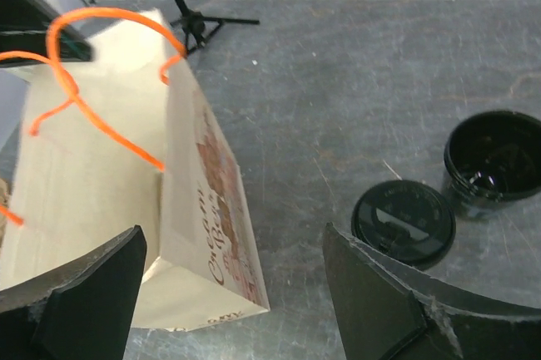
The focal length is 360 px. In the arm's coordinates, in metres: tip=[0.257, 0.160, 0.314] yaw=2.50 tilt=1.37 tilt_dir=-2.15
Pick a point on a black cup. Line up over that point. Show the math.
Black cup: pixel (504, 150)
Spot straight below the gripper: (318, 324)
Offset right in the picture: about 0.214 m
Offset up in the picture: about 0.155 m
Picture right, in the arm's axes = (cos(yaw), sin(yaw)) = (cos(2.50), sin(2.50)) = (-0.801, 0.598)
Picture up, in the arm's axes = (-sin(yaw), cos(yaw)) = (-0.598, -0.801)
Move = offset right * picture right + offset up * picture up = 0.214 * (-0.801, 0.598) + 0.155 * (-0.598, -0.801) = (-0.264, 0.004) m
New position = tip + move = (0.257, 0.160) + (-0.264, 0.004) = (-0.007, 0.164) m
Length of the move = sqrt((-0.264)^2 + 0.004^2) = 0.264 m
Lined up already (within 0.02 m)? 0.264 >= 0.02, so no
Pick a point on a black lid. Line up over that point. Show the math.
Black lid: pixel (401, 217)
Spot straight below the gripper: (318, 324)
Offset right in the picture: about 0.096 m
Offset up in the picture: about 0.078 m
Picture right, in the arm's axes = (cos(yaw), sin(yaw)) = (cos(2.50), sin(2.50)) = (-0.801, 0.598)
Picture up, in the arm's axes = (-sin(yaw), cos(yaw)) = (-0.598, -0.801)
Move = offset right * picture right + offset up * picture up = 0.096 * (-0.801, 0.598) + 0.078 * (-0.598, -0.801) = (-0.124, -0.005) m
New position = tip + move = (0.257, 0.160) + (-0.124, -0.005) = (0.133, 0.155) m
Length of the move = sqrt((-0.124)^2 + (-0.005)^2) = 0.124 m
Lined up already (within 0.02 m)? 0.124 >= 0.02, so no
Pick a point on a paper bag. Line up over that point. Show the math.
Paper bag: pixel (90, 167)
Spot straight below the gripper: (318, 324)
Offset right in the picture: about -0.151 m
Offset up in the picture: about 0.104 m
Picture right, in the arm's axes = (cos(yaw), sin(yaw)) = (cos(2.50), sin(2.50)) = (-0.801, 0.598)
Picture up, in the arm's axes = (-sin(yaw), cos(yaw)) = (-0.598, -0.801)
Move = offset right * picture right + offset up * picture up = -0.151 * (-0.801, 0.598) + 0.104 * (-0.598, -0.801) = (0.059, -0.174) m
New position = tip + move = (0.257, 0.160) + (0.059, -0.174) = (0.316, -0.014) m
Length of the move = sqrt(0.059^2 + (-0.174)^2) = 0.184 m
Lined up already (within 0.02 m)? 0.184 >= 0.02, so no
